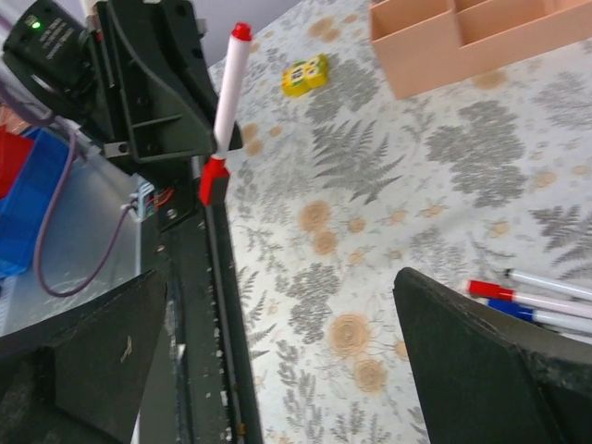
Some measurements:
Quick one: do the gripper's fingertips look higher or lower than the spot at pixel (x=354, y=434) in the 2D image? The gripper's fingertips are higher in the 2D image.
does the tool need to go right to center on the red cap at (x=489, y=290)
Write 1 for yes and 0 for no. 1
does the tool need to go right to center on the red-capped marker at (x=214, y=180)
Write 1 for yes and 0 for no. 0
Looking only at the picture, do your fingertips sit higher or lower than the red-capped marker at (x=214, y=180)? The fingertips are lower in the picture.
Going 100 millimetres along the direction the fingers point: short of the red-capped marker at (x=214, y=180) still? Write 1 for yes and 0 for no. 0
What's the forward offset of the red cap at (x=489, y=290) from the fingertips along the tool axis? 81 millimetres or so.
